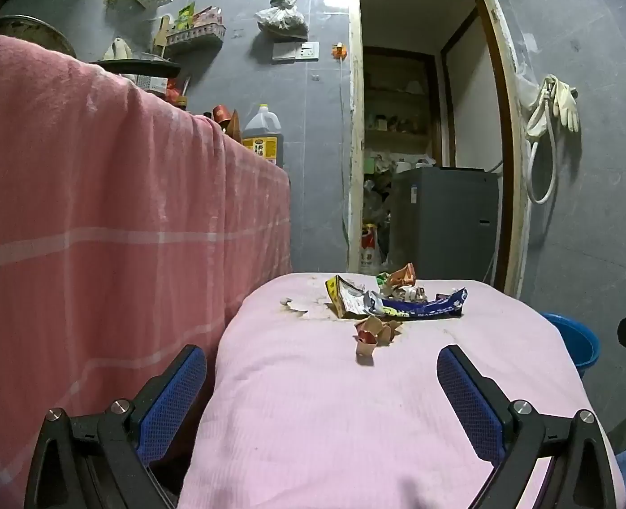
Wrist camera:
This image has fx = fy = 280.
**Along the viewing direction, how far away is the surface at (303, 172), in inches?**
~35.9 in

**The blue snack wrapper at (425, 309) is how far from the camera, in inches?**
~12.7 in

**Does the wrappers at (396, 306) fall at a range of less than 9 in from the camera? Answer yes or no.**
No

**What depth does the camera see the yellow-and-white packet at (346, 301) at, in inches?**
~13.1 in

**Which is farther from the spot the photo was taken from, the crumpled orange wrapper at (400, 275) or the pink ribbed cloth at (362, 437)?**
The crumpled orange wrapper

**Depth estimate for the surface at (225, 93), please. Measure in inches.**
~34.1 in

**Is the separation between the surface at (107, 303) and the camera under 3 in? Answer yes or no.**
No

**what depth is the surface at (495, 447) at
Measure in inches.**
~2.1 in

